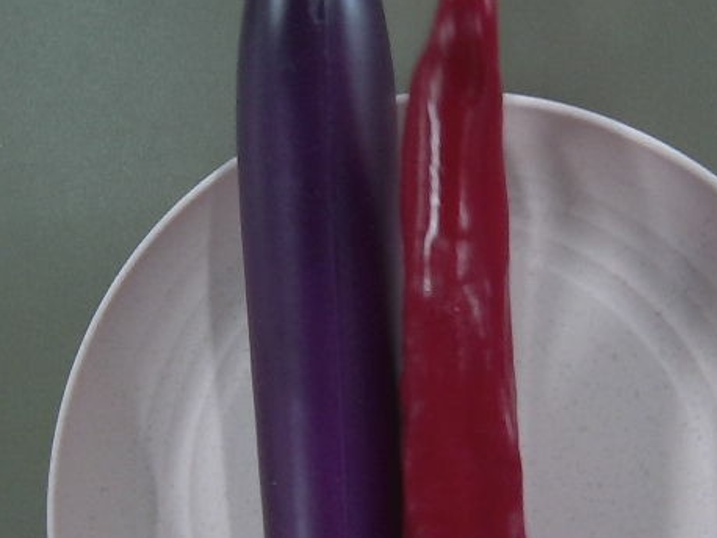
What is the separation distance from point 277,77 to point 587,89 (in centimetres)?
10.1

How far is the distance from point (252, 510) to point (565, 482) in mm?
98

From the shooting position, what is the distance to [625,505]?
19.8 cm

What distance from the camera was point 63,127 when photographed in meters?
0.272

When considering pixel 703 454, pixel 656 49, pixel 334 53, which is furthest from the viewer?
pixel 656 49

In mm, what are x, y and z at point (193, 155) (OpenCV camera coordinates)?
(-56, -39, 255)

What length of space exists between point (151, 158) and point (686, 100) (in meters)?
0.176

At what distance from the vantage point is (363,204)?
0.175 meters

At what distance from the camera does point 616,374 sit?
0.665 ft

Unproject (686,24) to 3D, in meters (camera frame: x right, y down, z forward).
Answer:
(0.097, -0.073, 0.212)

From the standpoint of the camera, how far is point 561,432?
0.205m

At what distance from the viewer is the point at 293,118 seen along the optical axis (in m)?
0.170

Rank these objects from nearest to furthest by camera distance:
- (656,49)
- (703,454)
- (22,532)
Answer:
(703,454) < (656,49) < (22,532)

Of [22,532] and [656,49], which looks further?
[22,532]

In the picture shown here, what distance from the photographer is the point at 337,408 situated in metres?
0.173

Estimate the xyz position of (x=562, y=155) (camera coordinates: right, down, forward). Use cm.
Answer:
(5.6, -3.1, 19.8)

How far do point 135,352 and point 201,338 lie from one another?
0.77 inches

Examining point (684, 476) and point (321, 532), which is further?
point (684, 476)

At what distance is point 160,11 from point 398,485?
18.7 centimetres

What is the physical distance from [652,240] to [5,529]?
0.235m

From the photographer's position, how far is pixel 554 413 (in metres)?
0.207

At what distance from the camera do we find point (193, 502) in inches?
9.21

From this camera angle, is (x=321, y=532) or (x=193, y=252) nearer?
(x=321, y=532)
